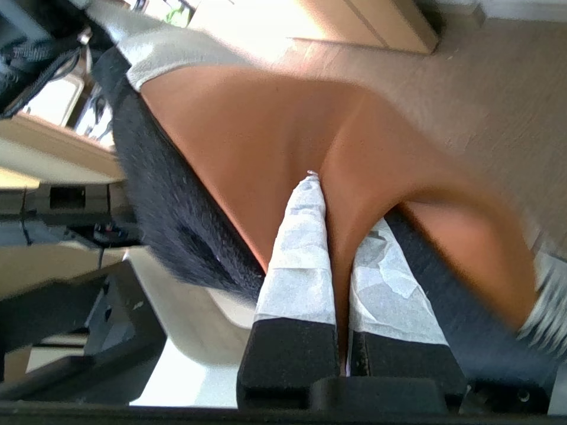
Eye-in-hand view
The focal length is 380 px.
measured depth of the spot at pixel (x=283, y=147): 161 millimeters
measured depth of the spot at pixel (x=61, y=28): 331 millimeters
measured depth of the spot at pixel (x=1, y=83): 344 millimeters
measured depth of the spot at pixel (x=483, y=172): 788 millimeters
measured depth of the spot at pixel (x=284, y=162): 160 millimeters
